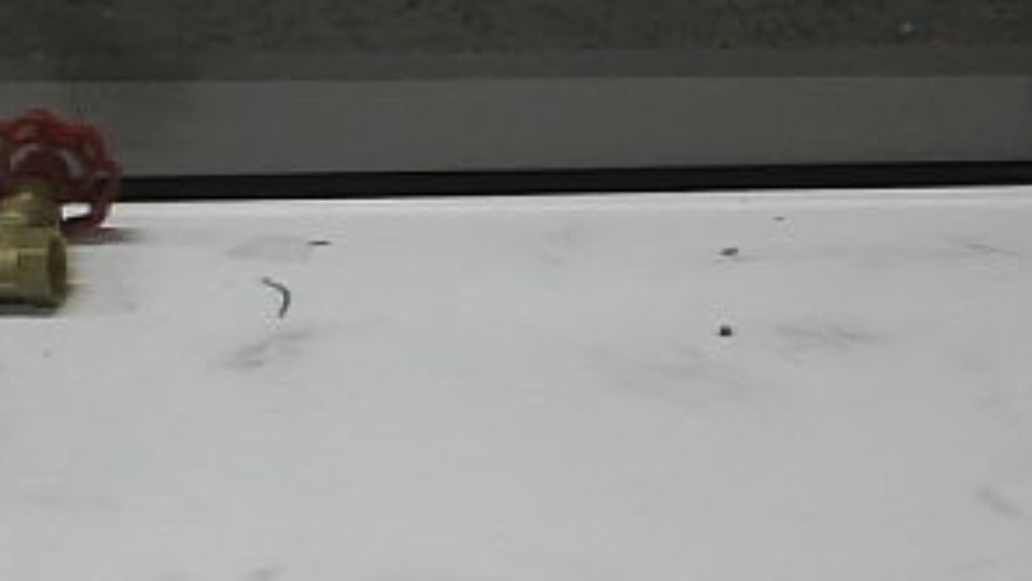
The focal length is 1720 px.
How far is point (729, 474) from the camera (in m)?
0.47
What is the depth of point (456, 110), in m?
0.66
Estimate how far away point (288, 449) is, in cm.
48.4
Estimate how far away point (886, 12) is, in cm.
62.3
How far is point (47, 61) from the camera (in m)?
0.63
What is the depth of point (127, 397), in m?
0.51
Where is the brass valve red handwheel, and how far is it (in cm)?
(43, 180), 60.0 cm
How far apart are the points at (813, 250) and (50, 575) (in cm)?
29.3
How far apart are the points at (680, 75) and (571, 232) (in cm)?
7.7
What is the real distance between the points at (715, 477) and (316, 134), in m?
0.27
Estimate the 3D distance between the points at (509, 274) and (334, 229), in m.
0.08
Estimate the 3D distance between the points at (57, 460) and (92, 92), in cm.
21.5
